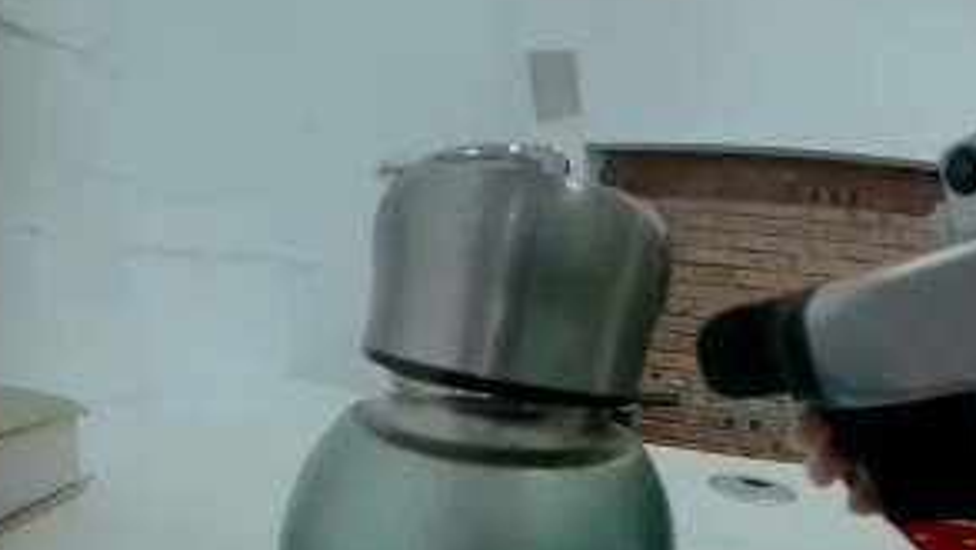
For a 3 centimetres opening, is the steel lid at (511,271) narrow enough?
no
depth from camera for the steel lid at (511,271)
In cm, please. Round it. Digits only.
8
